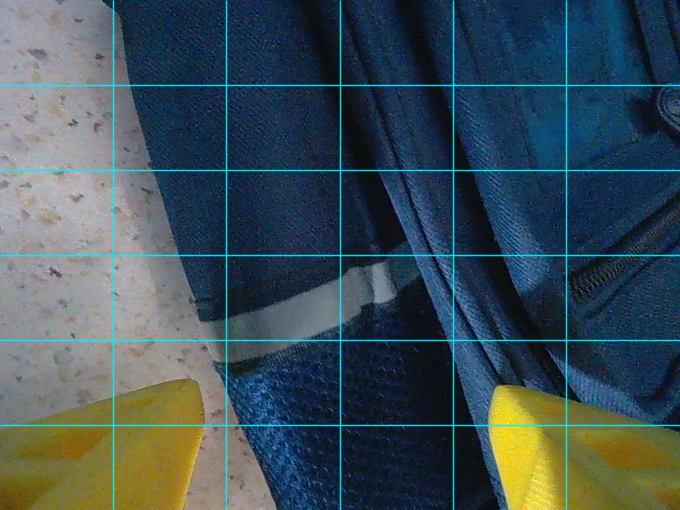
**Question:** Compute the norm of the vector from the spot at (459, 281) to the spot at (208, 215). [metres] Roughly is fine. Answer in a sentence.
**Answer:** I get 0.06 metres.

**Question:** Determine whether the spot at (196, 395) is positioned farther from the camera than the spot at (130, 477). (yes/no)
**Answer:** Yes.

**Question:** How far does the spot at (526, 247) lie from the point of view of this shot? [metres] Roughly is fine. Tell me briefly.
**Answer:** 0.10 metres, roughly.

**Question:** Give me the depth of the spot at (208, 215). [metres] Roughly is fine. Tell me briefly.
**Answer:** Roughly 0.09 metres from the viewpoint.

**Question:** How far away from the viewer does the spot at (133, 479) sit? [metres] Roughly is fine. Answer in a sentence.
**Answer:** The depth is 0.07 metres.

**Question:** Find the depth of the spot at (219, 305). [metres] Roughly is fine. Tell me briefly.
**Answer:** Somewhere near 0.10 metres.

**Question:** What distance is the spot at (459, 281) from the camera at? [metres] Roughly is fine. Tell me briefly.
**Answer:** 0.10 metres, roughly.

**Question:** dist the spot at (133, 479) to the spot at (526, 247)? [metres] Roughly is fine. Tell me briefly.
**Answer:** Best guess: 0.09 metres.

